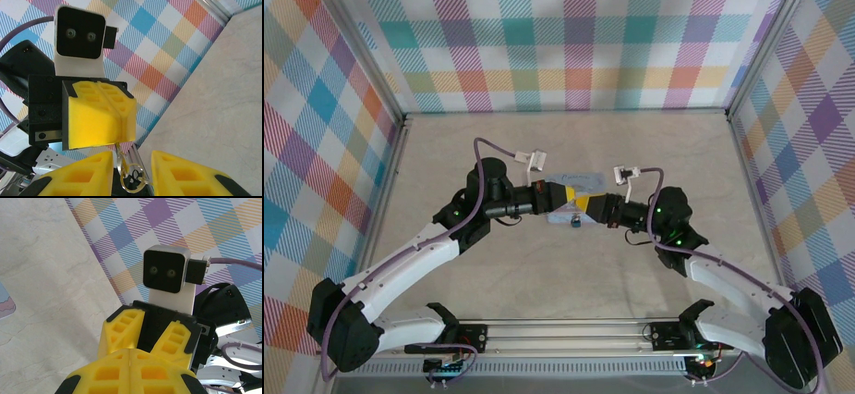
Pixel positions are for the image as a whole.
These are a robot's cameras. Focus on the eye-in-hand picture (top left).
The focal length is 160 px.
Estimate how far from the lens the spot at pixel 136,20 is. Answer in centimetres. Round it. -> About 69 centimetres
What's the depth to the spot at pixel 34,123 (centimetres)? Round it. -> About 14 centimetres
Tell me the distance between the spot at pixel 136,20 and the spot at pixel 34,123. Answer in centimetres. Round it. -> About 66 centimetres
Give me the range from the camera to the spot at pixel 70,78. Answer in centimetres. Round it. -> About 15 centimetres
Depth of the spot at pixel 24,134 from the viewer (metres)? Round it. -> About 0.30 metres
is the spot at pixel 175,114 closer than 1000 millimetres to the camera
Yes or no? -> Yes
